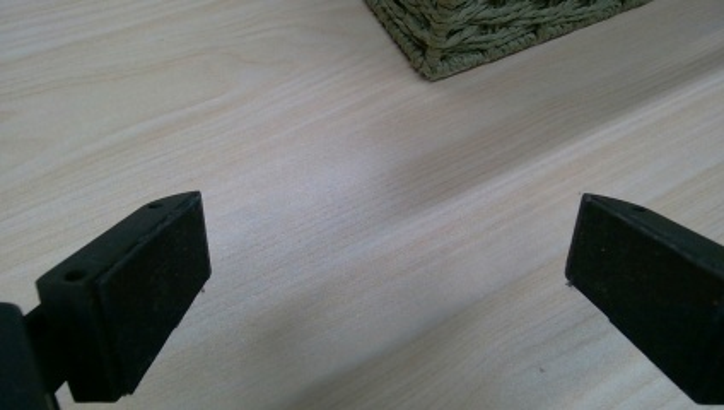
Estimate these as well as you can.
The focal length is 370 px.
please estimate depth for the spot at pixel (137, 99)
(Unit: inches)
6.4
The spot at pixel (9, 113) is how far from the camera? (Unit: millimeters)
158
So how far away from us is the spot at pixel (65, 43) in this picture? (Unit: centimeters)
17.7
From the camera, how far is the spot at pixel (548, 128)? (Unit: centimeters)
16.2
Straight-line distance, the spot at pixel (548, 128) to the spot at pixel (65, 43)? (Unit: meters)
0.229
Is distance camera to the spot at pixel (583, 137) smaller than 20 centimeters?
yes
